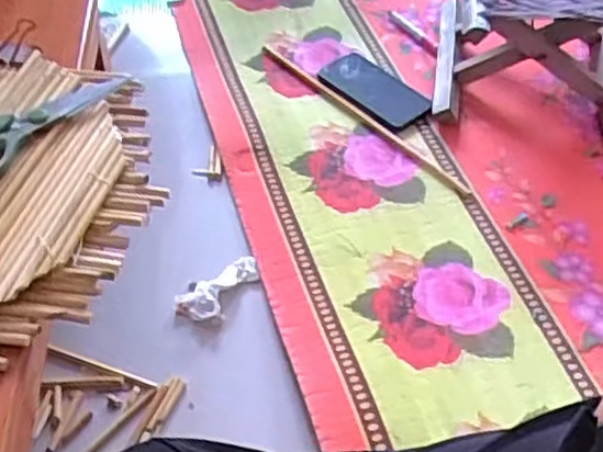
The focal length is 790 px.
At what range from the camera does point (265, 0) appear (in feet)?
3.918

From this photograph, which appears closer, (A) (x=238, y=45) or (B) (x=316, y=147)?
(B) (x=316, y=147)

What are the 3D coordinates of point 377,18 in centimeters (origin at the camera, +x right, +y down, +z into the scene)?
(11.2, -30.5, 115.7)

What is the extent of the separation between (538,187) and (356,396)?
36.4cm

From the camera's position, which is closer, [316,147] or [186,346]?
[186,346]

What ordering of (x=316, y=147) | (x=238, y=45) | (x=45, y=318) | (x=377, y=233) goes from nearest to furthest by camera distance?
(x=45, y=318)
(x=377, y=233)
(x=316, y=147)
(x=238, y=45)

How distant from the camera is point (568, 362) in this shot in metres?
0.797

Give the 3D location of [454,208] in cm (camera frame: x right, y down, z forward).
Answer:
(18.3, -2.0, 93.9)

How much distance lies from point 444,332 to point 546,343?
0.107 m

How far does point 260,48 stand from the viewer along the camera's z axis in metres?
1.132

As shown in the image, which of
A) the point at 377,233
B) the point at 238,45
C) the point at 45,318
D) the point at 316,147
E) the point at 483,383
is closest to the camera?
the point at 45,318

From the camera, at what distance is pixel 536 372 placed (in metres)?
0.784

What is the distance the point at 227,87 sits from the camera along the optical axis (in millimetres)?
1091

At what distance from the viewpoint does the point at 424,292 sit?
2.789ft

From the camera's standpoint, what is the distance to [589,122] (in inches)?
40.58

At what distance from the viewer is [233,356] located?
0.821 m

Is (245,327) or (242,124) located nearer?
(245,327)

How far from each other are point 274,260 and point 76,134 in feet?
0.935

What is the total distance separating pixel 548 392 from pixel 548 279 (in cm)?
14.9

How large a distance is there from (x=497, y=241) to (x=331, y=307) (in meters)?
0.214

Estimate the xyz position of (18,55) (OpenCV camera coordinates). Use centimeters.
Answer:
(-26.6, -16.0, 74.9)

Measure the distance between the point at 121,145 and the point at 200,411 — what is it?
0.278 metres

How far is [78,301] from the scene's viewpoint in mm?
579
